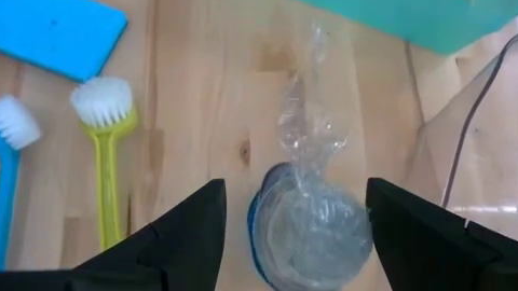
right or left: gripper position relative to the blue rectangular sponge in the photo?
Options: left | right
right

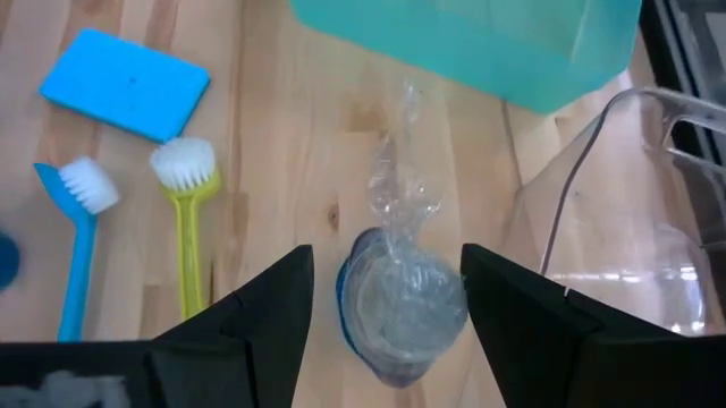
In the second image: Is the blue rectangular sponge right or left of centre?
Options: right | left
left

